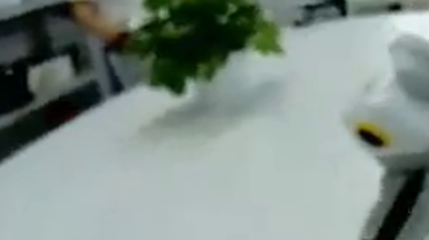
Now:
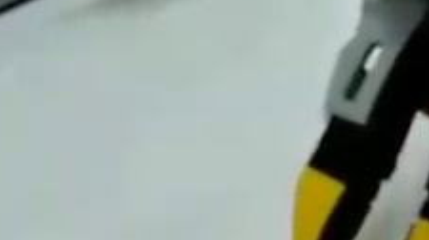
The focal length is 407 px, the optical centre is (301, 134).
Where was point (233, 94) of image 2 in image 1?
[295, 236]
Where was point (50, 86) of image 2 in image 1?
[148, 224]
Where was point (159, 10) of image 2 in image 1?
[216, 141]
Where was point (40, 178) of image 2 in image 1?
out of view
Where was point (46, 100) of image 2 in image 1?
[150, 238]
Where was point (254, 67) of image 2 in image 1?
[307, 210]
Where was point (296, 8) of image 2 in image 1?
[331, 139]
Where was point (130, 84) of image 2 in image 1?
[216, 227]
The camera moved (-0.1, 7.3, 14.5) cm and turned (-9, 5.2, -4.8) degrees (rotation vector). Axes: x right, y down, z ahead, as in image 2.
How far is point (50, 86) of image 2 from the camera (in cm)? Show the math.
Match in image 1: (148, 224)
Lens distortion: too large to triangulate
Depth ~ 36.5 cm
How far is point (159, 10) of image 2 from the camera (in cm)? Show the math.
Match in image 1: (216, 141)
Lens distortion: too large to triangulate
Depth ~ 58.8 cm
